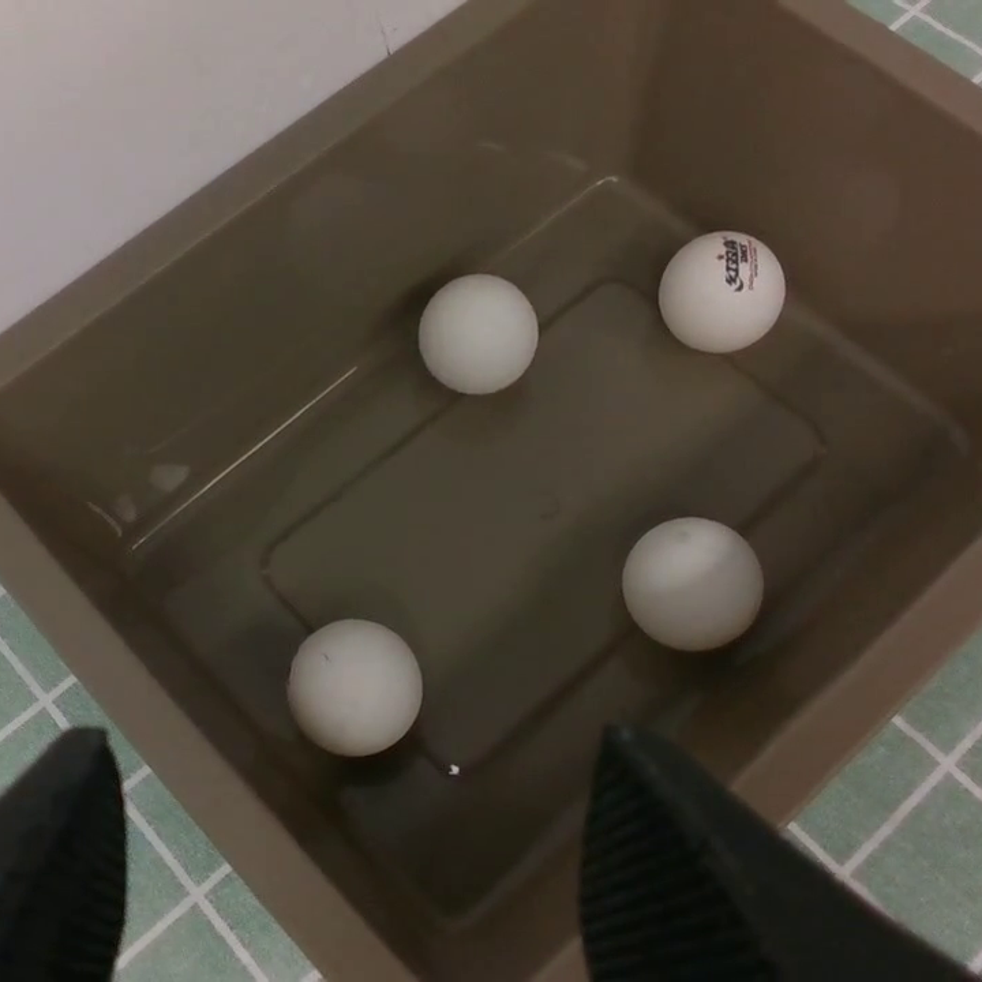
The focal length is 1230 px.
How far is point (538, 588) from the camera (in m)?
0.398
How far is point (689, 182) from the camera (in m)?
0.451
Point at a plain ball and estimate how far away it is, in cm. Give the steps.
Location: (693, 570)
Opposite edges: (622, 584), (763, 584)
Size in pixels = 763 - 622 = 141 px
True size ≈ 4.0 cm
Depth = focal length × true size / size in pixels = 1230 × 4.0 / 141 = 34.9 cm
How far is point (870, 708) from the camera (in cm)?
28.4
